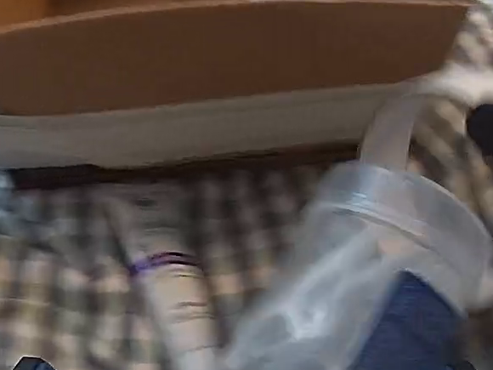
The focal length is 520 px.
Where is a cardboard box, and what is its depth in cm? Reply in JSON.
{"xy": [96, 31], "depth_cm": 16.9}
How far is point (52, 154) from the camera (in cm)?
22.5
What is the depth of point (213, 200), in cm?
26.0
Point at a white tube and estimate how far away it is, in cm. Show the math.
Location: (148, 214)
Opposite edges: (141, 293), (201, 269)
Apparent size = sqrt((201 - 141)^2 + (293 - 269)^2) = 65 px
Physical size: about 2.7 cm
Depth = focal length * physical size / apparent size = 520 * 2.7 / 65 = 21.6 cm
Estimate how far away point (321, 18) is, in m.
0.18
